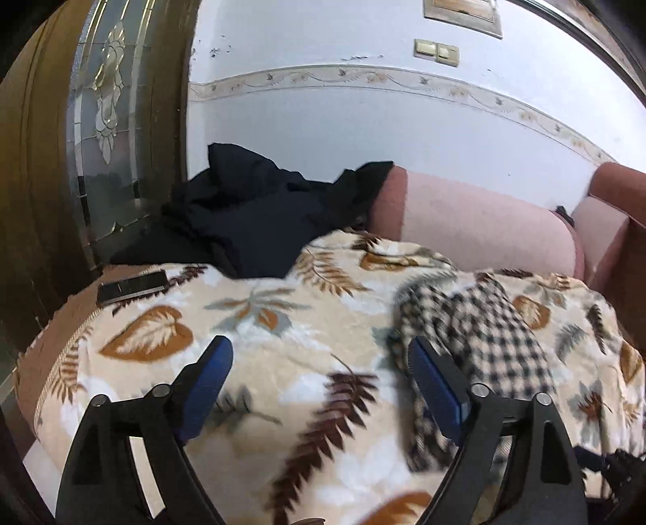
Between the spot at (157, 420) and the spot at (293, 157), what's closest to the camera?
spot at (157, 420)
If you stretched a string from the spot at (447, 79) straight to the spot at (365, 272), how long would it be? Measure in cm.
81
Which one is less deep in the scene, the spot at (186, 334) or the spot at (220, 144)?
spot at (186, 334)
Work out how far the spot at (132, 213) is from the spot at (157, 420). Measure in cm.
109
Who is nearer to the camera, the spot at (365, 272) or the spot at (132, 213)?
spot at (365, 272)
